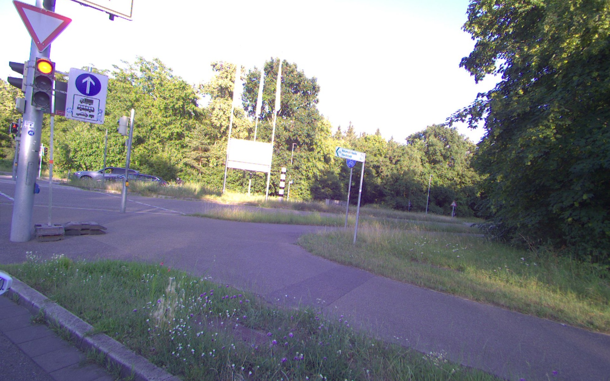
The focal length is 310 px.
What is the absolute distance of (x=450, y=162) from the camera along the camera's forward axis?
7537 cm

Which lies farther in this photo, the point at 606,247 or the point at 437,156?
the point at 437,156

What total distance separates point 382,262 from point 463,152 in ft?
258

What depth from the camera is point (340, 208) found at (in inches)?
1056

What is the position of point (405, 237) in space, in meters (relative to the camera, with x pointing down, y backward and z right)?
(1.33, -11.42, 3.61)

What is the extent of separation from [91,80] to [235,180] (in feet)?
136

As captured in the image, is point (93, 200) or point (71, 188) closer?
point (93, 200)

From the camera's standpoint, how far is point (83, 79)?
5.80 meters

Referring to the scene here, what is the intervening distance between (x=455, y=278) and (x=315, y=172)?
47373mm

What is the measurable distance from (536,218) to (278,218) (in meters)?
9.06

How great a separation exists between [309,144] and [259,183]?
55.8 feet

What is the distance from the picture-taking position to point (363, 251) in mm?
7989

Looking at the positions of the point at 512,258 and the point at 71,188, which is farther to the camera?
the point at 71,188

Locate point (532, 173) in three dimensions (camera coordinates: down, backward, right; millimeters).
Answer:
(-752, -9657, 6980)

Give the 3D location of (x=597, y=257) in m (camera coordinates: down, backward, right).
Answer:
(1.47, -8.12, 7.54)

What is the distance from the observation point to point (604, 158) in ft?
22.5

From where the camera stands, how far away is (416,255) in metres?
8.01

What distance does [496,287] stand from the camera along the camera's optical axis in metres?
5.90

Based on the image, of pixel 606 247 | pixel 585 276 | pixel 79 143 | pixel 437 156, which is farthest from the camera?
pixel 437 156

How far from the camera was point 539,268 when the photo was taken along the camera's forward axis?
7.65 metres

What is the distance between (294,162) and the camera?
161ft

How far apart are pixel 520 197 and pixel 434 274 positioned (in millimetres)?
5139

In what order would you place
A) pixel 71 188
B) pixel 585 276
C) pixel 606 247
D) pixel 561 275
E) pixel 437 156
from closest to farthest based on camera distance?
pixel 561 275
pixel 585 276
pixel 606 247
pixel 71 188
pixel 437 156
